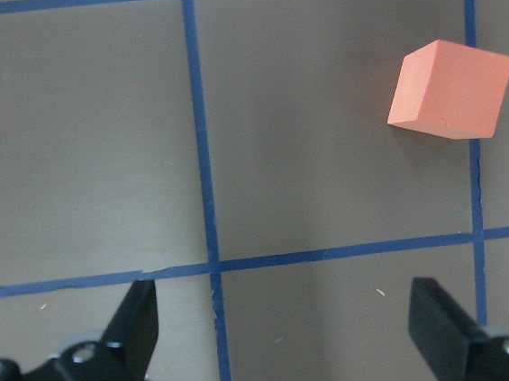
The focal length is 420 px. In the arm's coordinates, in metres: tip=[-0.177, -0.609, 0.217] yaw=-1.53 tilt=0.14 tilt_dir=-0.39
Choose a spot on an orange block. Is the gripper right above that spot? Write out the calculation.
Orange block: at (452, 84)
Where the gripper would land: (257, 211)
Offset right in the picture ≈ 0.145 m
Offset up in the picture ≈ 0.100 m
Picture right, in the arm's axes = (cos(yaw), sin(yaw)) = (cos(-1.53), sin(-1.53)) = (0.041, -0.999)
Picture up, in the arm's axes = (-sin(yaw), cos(yaw)) = (0.999, 0.041)
Move = offset right × picture right + offset up × picture up = 0.145 × (0.041, -0.999) + 0.100 × (0.999, 0.041) = (0.106, -0.141) m
New position = tip + move = (-0.177, -0.609) + (0.106, -0.141) = (-0.071, -0.750) m
Distance to move = √(0.106² + (-0.141)²) = 0.176 m
Lined up (within 0.02 m)? 0.176 ≥ 0.02, so no
